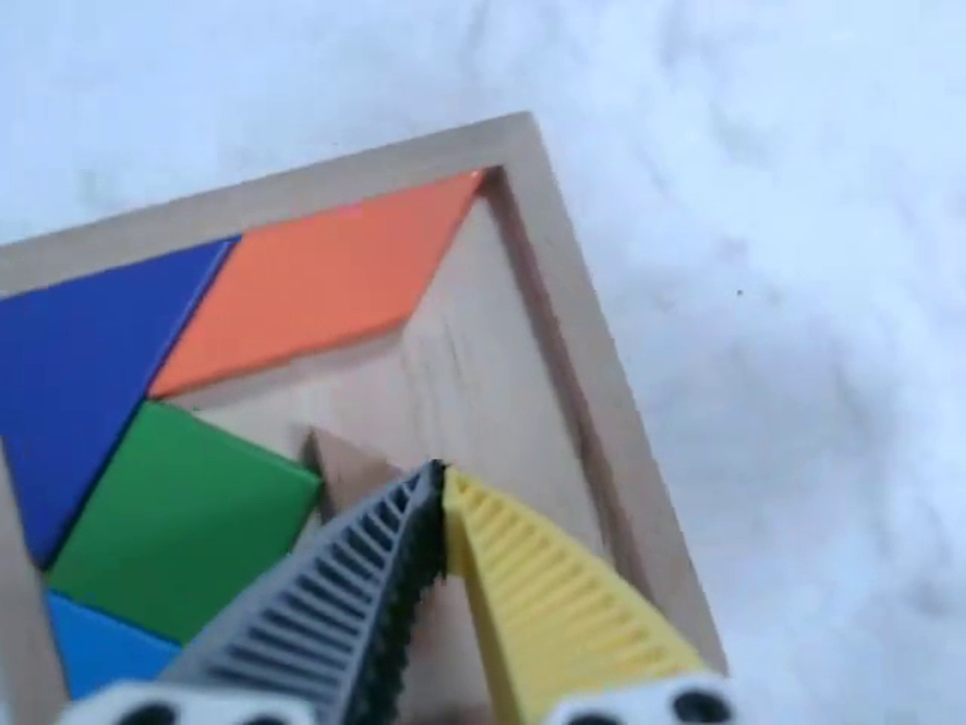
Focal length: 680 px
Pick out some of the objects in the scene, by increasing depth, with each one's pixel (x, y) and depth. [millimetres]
1. dark blue puzzle piece: [97, 650]; 120 mm
2. green square block: [186, 512]; 124 mm
3. dark blue puzzle piece: [77, 357]; 125 mm
4. wooden puzzle tray: [172, 373]; 126 mm
5. orange parallelogram block: [341, 275]; 133 mm

